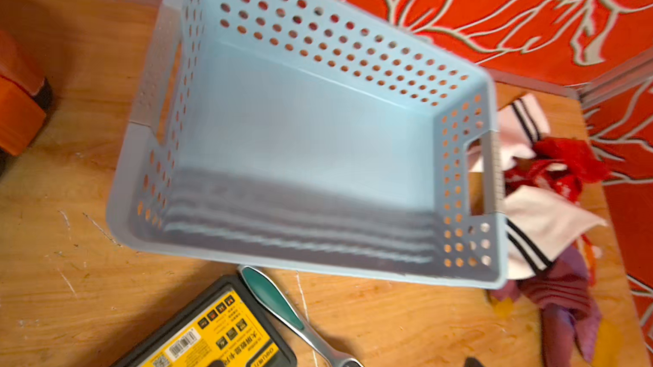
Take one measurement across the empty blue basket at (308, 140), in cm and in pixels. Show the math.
Physical size ≈ 29.6 cm
Edge pixels: (136, 97), (498, 149)
Apparent size = √((498 − 136)² + (149 − 97)²) = 366 px
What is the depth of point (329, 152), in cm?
29.8
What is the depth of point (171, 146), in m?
0.211
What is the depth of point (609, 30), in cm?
43.1
